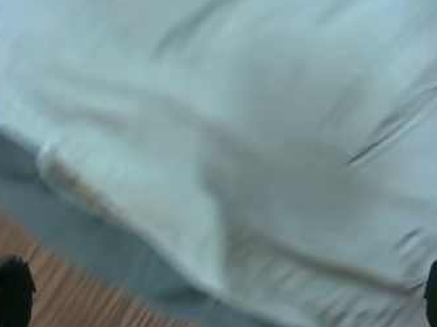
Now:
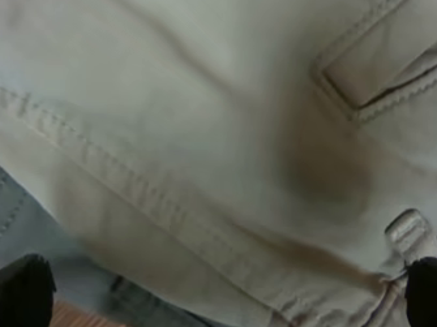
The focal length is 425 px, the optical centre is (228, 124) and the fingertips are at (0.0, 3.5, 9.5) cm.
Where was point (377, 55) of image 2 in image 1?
[350, 119]
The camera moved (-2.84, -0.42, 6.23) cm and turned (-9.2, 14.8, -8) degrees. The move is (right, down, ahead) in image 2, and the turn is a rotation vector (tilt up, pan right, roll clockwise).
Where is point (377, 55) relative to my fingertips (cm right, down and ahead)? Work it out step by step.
Match in image 1: (350, 119)
Lens distortion: small
Corrected for the turn = (350, 119) rotated by (9.2, -14.8, 8) degrees = (242, 61)
Shift in x = 242 − 377 = -135 px
Pixels from centre = 242 − 228 = 14 px
Depth = (focal length × move right − pixels from centre × move ahead) / shift = (425 × (-2.84) − 14 × 6.23) / (-135) = (-1207 − 87.22) / (-135) = -1294.22 / (-135) = 9.6 cm
Right of the camera = (x − centre x) × depth / focal length = (377 − 228) × 9.6 / 425 = 3.4 cm
Down from the camera = (y − centre y) × depth / focal length = (55 − 124) × 9.6 / 425 = -1.6 cm
Offset = (right, down, depth) − fingertips = (3.4, -1.6, 9.6) − (0.0, 3.5, 9.5) = (3.4, -5.1, 0.1) cm
Is that point where the fingertips would close? no
